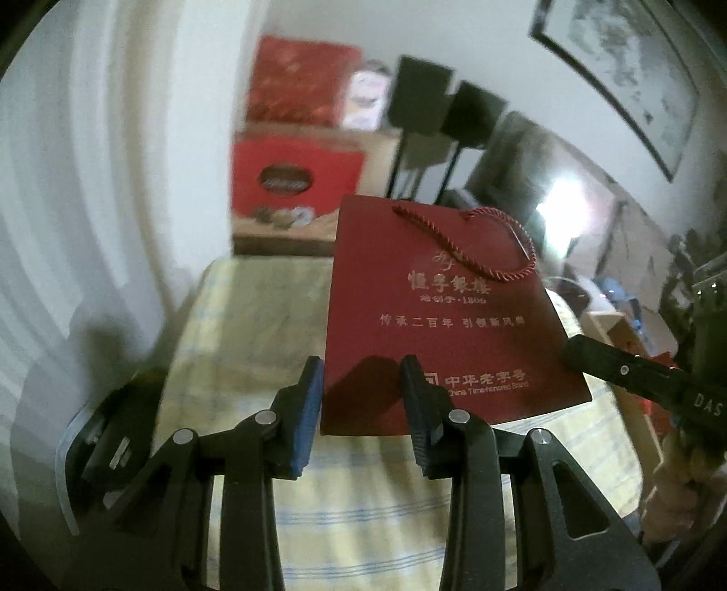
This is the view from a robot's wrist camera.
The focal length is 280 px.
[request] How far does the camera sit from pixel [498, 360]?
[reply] 4.9 inches
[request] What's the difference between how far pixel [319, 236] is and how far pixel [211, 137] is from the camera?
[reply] 13.8 inches
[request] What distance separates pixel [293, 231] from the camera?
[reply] 25.6 inches
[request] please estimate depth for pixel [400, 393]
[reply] 4.5 inches
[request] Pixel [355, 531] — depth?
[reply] 5.9 inches
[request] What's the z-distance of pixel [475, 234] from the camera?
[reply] 6.7 inches
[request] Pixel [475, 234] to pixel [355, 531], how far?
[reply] 9.0 inches
